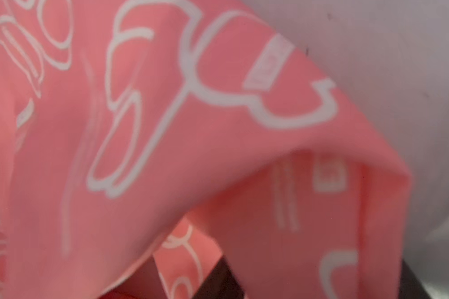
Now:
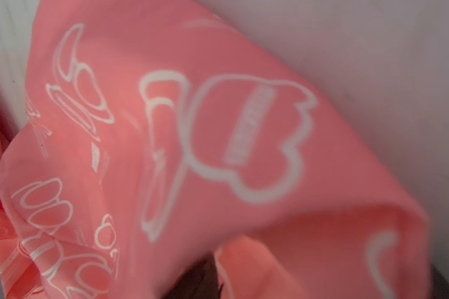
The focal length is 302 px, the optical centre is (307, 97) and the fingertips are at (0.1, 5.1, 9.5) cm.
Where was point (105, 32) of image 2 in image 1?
out of view
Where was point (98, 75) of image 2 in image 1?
out of view
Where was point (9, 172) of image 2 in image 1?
out of view
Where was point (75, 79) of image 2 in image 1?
[39, 4]
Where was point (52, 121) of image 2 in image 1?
out of view
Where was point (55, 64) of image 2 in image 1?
out of view
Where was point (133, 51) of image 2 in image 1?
out of view
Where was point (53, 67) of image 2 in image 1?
out of view
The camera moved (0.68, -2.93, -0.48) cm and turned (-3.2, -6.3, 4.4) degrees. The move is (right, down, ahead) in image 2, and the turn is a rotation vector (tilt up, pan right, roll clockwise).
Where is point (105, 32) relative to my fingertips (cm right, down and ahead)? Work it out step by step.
Same point in image 1: out of view, so can't triangulate
Estimated depth ≈ 11.3 cm
Right of the camera = (x - centre x) · depth / focal length = (105 - 307) · 11.3 / 302 = -7.6 cm
Down from the camera = (y - centre y) · depth / focal length = (32 - 97) · 11.3 / 302 = -2.4 cm
From the fingertips = (right, down, depth) - fingertips = (-7.6, -2.4, 11.3) - (0.1, 5.1, 9.5) = (-7.7, -7.5, 1.8) cm
Is that point where the fingertips would close? no
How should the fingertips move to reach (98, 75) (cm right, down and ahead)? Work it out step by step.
Same point in image 1: out of view, so can't triangulate
Estimated depth ≈ 11.6 cm
Right of the camera = (x - centre x) · depth / focal length = (98 - 307) · 11.6 / 302 = -8.0 cm
Down from the camera = (y - centre y) · depth / focal length = (75 - 97) · 11.6 / 302 = -0.8 cm
From the fingertips = (right, down, depth) - fingertips = (-8.0, -0.8, 11.6) - (0.1, 5.1, 9.5) = (-8.1, -5.9, 2.1) cm
Is that point where the fingertips would close? no
